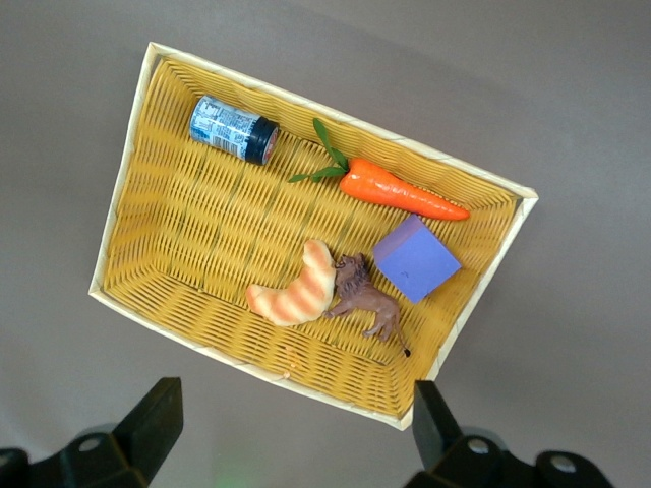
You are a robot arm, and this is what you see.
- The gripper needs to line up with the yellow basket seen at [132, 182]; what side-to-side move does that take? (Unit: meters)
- 0.190 meters left
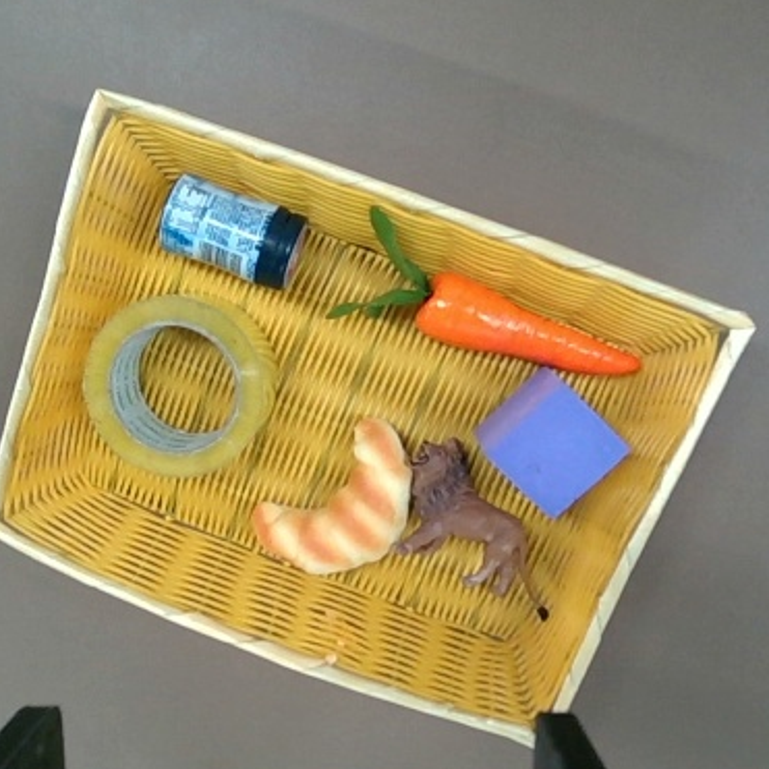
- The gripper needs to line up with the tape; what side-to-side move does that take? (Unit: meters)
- 0.103 meters left
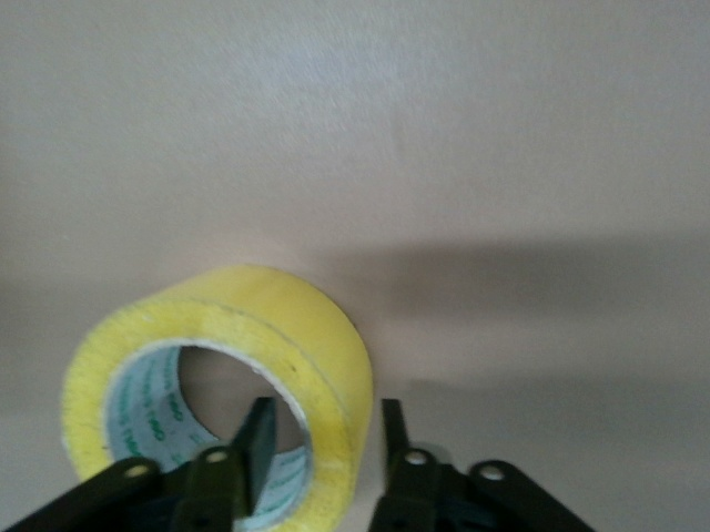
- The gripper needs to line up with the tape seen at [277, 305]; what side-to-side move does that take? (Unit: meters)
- 0.017 meters left
